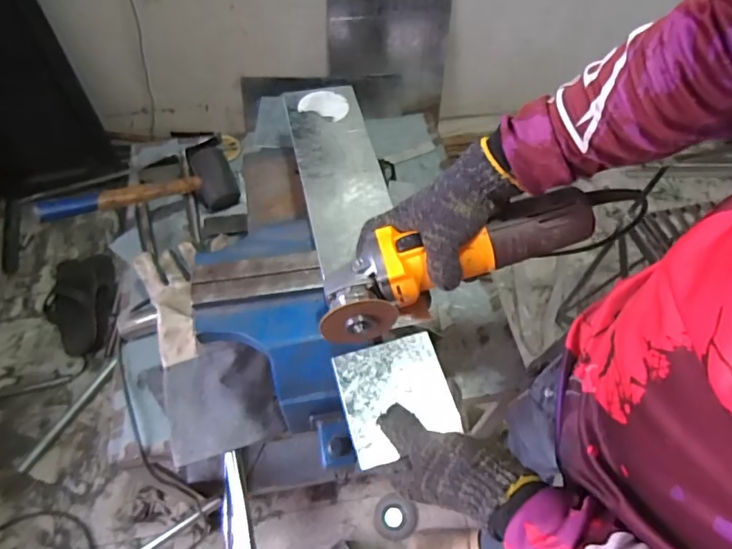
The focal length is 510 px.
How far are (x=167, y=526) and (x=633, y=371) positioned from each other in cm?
107.1

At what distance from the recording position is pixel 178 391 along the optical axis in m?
0.738

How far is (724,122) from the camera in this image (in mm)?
376

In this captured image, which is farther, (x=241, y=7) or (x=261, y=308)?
(x=241, y=7)

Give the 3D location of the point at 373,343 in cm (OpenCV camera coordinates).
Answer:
(0.7, 7.1, 52.7)

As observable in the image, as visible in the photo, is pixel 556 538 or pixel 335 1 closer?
pixel 556 538

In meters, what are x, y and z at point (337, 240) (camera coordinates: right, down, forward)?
(-0.032, -0.039, 0.585)

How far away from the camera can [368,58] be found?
5.016ft

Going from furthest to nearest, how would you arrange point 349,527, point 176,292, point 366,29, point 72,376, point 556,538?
point 366,29
point 72,376
point 349,527
point 176,292
point 556,538

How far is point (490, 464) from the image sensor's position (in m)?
0.417

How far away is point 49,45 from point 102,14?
0.693 feet

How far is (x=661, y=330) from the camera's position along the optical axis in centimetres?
31.1

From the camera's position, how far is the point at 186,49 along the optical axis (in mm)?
1422

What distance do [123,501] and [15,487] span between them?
0.243 meters

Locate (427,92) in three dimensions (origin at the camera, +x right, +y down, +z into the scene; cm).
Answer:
(20.1, -59.5, 168.7)

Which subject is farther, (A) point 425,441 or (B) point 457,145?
(B) point 457,145

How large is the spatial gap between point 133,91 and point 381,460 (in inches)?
58.01

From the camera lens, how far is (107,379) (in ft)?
4.230

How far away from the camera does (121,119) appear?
158.6cm

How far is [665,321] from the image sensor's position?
308 millimetres

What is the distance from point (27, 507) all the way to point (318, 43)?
53.36 inches

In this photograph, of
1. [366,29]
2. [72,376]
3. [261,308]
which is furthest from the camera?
[366,29]

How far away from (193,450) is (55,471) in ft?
2.270
